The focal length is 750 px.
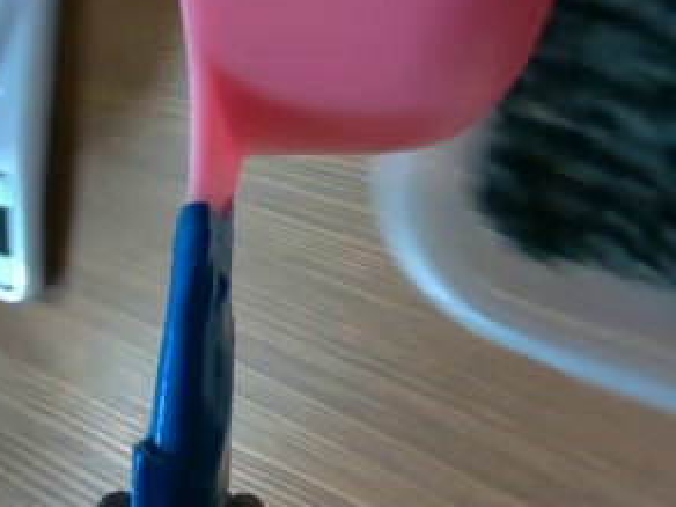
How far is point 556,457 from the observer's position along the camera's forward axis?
25.4 cm

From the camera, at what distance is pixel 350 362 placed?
0.911 ft

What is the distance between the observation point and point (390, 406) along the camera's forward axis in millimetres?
274

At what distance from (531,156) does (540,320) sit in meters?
0.044

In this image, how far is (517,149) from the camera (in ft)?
0.656

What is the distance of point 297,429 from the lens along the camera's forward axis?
0.955 ft

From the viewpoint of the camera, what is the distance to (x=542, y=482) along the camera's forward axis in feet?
0.843

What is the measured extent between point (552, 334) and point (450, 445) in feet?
0.336

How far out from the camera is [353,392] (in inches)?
10.99

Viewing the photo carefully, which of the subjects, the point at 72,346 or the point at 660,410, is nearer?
the point at 660,410

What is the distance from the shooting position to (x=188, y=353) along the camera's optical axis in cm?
7.7

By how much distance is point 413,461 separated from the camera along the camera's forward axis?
27.4cm

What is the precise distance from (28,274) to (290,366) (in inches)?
4.97

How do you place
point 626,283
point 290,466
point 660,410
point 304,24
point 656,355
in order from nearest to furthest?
point 304,24 → point 656,355 → point 626,283 → point 660,410 → point 290,466

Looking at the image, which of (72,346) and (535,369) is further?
(72,346)

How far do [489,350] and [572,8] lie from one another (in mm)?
112

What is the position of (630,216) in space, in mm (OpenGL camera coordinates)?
(70, 9, -202)

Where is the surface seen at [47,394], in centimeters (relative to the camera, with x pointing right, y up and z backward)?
(-14.1, -6.9, -34.6)

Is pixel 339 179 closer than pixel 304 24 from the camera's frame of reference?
No

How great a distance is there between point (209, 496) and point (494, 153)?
0.144 meters

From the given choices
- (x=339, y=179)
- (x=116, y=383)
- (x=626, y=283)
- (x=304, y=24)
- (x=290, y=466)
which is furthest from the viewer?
(x=116, y=383)

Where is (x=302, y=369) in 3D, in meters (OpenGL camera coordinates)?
(-0.014, -0.044, -0.286)

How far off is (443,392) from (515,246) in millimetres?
79
